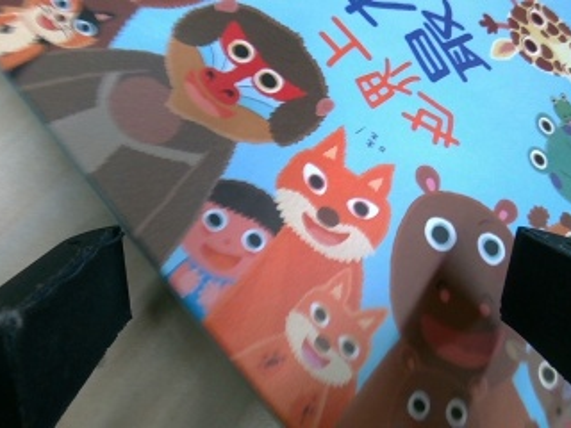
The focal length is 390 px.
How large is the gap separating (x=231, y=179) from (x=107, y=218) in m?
0.06

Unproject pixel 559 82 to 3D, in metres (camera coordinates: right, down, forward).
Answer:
(0.092, -0.044, 0.130)

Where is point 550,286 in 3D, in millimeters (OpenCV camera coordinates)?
(51, 14, 75)

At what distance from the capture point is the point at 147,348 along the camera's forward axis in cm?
10.7

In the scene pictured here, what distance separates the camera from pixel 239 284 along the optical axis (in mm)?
71

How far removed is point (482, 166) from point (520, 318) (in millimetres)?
39

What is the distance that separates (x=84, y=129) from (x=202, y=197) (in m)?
0.02

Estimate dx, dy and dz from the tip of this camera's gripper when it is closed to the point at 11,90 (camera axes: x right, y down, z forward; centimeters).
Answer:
(-9.1, -4.5, 0.1)

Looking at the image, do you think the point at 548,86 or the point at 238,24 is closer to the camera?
the point at 238,24

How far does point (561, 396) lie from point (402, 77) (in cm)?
8.4

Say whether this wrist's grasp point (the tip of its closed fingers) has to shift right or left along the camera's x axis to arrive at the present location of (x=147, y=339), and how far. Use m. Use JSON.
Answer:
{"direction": "left", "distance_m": 0.047}

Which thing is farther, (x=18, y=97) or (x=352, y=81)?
(x=18, y=97)

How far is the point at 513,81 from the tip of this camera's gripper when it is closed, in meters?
0.08

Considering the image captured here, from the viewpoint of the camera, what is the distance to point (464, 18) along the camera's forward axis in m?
0.12

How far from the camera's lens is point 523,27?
0.436ft

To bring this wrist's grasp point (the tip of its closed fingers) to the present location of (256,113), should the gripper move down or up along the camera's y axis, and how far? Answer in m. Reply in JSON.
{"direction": "up", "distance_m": 0.029}

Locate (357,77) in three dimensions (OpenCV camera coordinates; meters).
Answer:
(0.017, -0.033, 0.094)

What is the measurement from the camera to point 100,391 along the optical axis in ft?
0.33

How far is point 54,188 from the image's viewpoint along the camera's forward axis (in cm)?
11.1

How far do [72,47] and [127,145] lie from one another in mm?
23

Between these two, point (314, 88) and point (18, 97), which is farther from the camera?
point (18, 97)

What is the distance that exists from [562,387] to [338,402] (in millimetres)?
57

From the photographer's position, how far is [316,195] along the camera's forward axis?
0.266ft

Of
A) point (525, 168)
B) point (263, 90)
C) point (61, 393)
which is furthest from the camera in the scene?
point (525, 168)

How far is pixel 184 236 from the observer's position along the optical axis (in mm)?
70

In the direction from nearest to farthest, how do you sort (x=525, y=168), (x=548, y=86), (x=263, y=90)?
(x=263, y=90) < (x=525, y=168) < (x=548, y=86)

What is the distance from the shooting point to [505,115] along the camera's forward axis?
0.11 m
